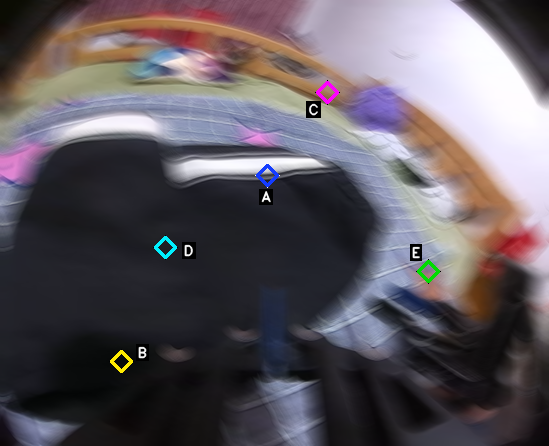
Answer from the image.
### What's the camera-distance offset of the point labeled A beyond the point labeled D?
10.6 centimetres

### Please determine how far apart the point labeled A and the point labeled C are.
123.3 centimetres

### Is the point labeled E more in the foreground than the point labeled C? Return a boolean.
True

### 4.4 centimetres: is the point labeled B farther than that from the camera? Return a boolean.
True

